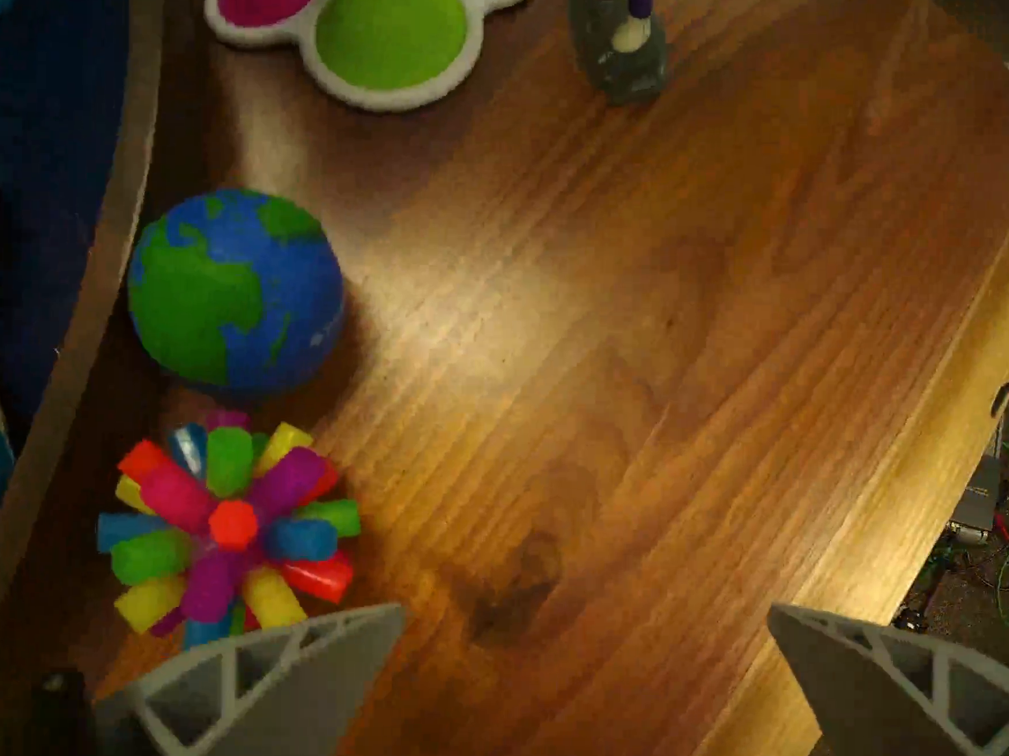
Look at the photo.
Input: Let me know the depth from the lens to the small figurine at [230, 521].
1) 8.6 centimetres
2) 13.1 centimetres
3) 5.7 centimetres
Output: 2
